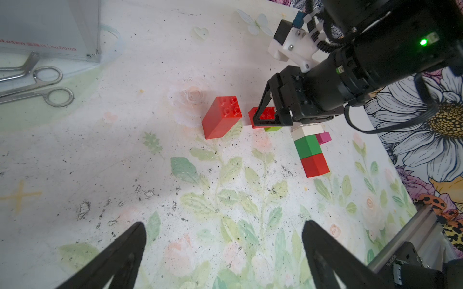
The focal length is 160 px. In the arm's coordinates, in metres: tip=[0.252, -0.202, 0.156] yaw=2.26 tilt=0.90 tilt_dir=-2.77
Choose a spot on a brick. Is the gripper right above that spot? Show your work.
Brick: pixel (222, 115)
Where the gripper would land: (185, 217)
Gap right in the image ≈ 0.026 m
Gap up in the image ≈ 0.118 m
Image right, in the arm's axes = (cos(yaw), sin(yaw)) = (cos(2.26), sin(2.26)) = (-0.636, 0.772)
Image up, in the arm's axes = (-sin(yaw), cos(yaw)) = (-0.772, -0.636)
Move = gap right * image right + gap up * image up = 0.026 * (-0.636, 0.772) + 0.118 * (-0.772, -0.636) = (-0.108, -0.055) m
Target = tip + move = (0.252, -0.202) + (-0.108, -0.055) = (0.144, -0.257) m
Length of the move = sqrt((-0.108)^2 + (-0.055)^2) = 0.121 m
Lined up (within 0.02 m)? 0.121 >= 0.02, so no
